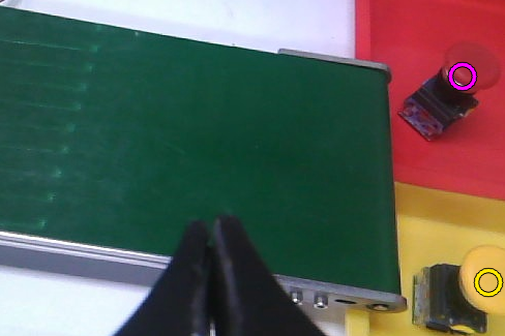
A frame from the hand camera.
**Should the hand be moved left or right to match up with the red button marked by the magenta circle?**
right

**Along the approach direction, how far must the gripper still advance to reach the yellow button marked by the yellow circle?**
approx. 130 millimetres

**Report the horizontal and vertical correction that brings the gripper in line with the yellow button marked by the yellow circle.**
144 millimetres to the right / 106 millimetres down

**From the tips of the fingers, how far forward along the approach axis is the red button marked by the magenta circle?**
approx. 238 millimetres

